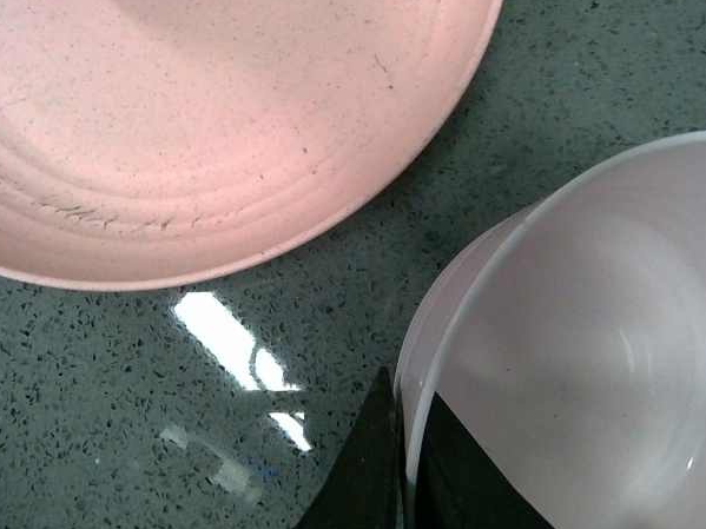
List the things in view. Pink speckled dish, pale round container, black gripper fingers, speckled countertop
Tell me the distance between pixel (x=348, y=53) and the bowl at (x=525, y=222). [meters] 0.104 m
What's the depth to pixel (x=109, y=58) in meters? 0.156 m
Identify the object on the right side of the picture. It is a smooth, pale, round container that looks like a bowl or cup.
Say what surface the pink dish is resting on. The pink dish is resting on a shiny, dark grey-green speckled surface.
How far is the bowl at (x=525, y=222) from me, looking through this camera in meters? 0.077 m
